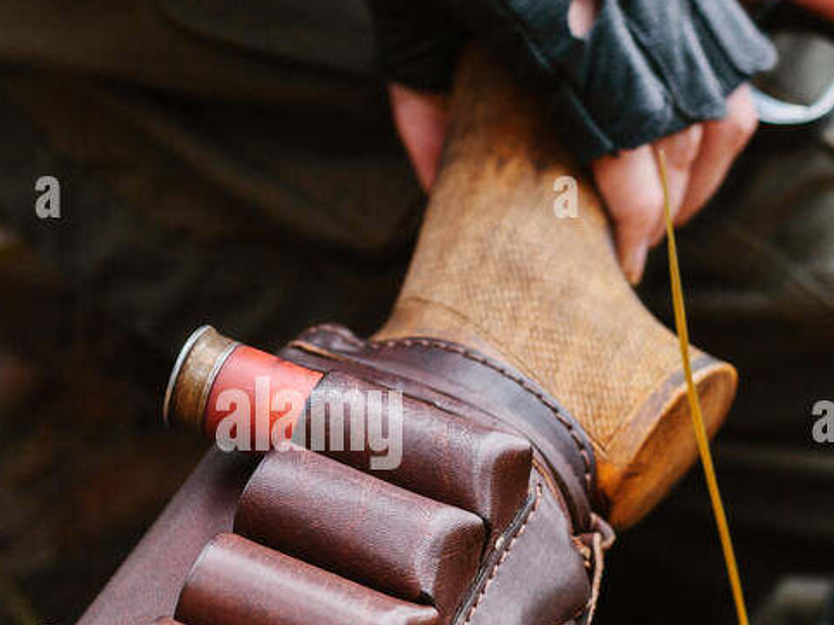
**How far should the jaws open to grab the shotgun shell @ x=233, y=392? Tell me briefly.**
The true width of the shotgun shell @ x=233, y=392 is 0.9 in.

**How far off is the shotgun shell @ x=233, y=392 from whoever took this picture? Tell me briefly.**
From the lens, the shotgun shell @ x=233, y=392 is about 19.9 in away.

